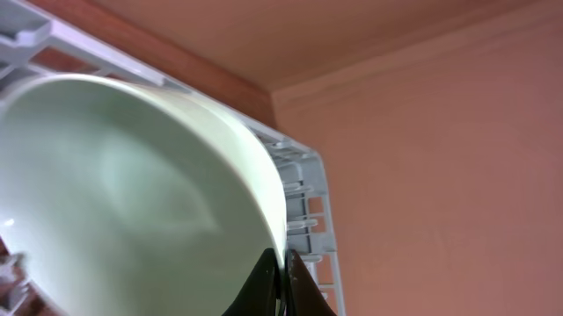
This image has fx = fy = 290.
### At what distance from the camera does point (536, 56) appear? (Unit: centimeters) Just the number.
41.4

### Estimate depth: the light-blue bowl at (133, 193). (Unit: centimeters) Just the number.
14.6

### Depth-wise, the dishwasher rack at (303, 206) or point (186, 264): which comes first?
point (186, 264)

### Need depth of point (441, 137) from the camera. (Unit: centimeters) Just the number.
46.1

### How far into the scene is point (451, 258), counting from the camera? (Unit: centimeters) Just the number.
44.5

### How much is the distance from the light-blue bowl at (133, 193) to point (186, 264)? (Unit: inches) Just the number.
1.8

